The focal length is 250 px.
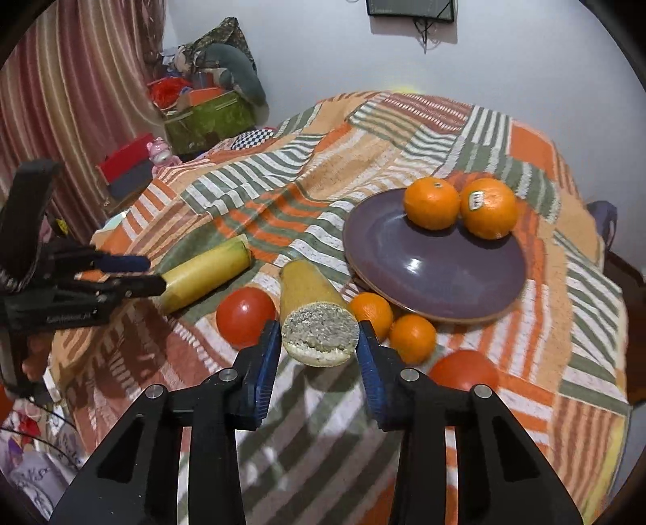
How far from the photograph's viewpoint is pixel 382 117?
1.304ft

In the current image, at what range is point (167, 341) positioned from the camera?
185mm

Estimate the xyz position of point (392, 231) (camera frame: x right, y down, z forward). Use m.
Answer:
(0.080, -0.038, 0.250)

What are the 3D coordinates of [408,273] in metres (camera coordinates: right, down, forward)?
(0.082, 0.005, 0.211)

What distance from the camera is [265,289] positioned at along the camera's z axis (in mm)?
221

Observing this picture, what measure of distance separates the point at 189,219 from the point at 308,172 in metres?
0.179

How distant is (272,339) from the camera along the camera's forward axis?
10.1 cm

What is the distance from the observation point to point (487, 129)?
1.220ft

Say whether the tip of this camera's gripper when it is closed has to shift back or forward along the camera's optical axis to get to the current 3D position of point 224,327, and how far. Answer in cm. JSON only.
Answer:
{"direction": "forward", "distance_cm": 3.8}

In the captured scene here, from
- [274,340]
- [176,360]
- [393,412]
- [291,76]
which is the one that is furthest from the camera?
[291,76]

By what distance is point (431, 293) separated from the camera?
7.46 inches

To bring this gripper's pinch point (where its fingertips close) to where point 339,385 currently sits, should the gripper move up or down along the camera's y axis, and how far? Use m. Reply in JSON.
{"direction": "down", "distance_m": 0.042}

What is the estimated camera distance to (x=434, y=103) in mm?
428

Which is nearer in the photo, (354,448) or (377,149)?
(354,448)

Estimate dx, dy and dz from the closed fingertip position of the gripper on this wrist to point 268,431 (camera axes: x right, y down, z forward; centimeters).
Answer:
(-3.1, 6.8, 0.3)

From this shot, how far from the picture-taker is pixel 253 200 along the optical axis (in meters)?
0.308

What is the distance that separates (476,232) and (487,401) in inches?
8.32

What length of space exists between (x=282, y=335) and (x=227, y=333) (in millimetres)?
76

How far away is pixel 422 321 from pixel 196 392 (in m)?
0.143

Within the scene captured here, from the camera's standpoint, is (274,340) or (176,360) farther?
(176,360)

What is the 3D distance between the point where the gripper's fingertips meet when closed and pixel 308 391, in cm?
5.0

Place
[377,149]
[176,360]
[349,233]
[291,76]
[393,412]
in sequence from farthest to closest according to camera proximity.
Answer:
[291,76]
[377,149]
[349,233]
[176,360]
[393,412]

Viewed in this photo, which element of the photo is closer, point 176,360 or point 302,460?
point 302,460

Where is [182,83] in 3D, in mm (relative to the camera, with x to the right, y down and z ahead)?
(-835, -1154, 1078)

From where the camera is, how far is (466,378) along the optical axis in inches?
4.34

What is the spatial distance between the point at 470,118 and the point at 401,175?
0.308 metres

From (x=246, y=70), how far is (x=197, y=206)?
1354mm
